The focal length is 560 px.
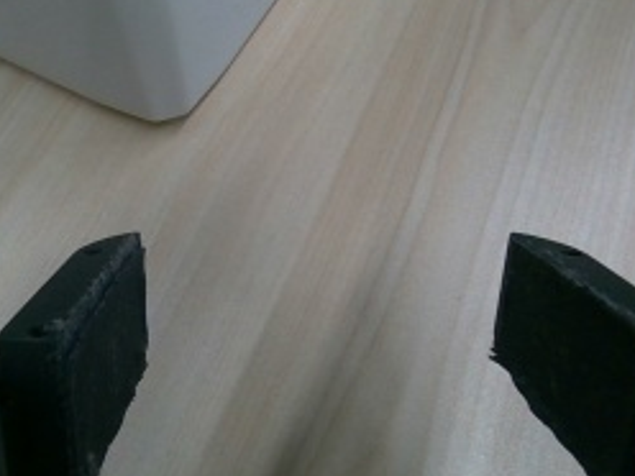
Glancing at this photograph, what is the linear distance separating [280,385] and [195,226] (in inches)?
2.00

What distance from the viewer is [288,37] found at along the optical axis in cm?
18.7

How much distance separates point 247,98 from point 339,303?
0.073 m

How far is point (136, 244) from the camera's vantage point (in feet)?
0.301

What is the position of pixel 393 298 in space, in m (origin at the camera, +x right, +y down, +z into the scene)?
(0.020, 0.017, 0.155)

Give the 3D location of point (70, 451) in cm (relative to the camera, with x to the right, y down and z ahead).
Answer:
(-3.1, 2.6, 6.6)

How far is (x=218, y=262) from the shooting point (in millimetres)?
155

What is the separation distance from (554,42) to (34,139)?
0.572ft

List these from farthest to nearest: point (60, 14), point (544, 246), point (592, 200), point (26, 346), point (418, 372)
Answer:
point (592, 200), point (418, 372), point (60, 14), point (544, 246), point (26, 346)

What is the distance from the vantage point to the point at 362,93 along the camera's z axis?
0.181 metres

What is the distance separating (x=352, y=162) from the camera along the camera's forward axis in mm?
170

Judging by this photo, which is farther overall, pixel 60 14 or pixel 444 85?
pixel 444 85

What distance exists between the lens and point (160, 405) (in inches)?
5.48

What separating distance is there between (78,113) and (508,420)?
0.501ft

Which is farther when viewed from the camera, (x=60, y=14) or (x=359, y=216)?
(x=359, y=216)

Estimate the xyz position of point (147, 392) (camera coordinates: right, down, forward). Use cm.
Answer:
(-4.4, 4.0, 14.0)

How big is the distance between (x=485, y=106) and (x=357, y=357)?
0.092m

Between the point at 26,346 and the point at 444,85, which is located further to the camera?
the point at 444,85

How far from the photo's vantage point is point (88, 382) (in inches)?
2.77

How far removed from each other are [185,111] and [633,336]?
130 millimetres

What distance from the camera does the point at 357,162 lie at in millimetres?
171

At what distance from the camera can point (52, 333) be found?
0.064 meters

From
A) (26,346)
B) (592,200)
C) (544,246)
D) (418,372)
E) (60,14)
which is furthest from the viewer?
(592,200)
